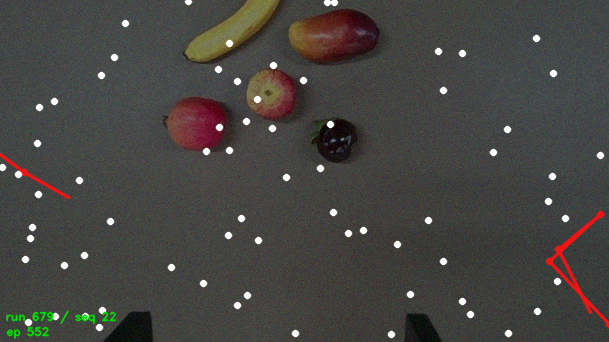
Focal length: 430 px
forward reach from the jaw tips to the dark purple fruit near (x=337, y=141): 42.7 centimeters
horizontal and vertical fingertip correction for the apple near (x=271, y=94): Left: 3.6 centimeters and up: 13.1 centimeters
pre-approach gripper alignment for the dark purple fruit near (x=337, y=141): Right: 5.2 centimeters and up: 7.0 centimeters
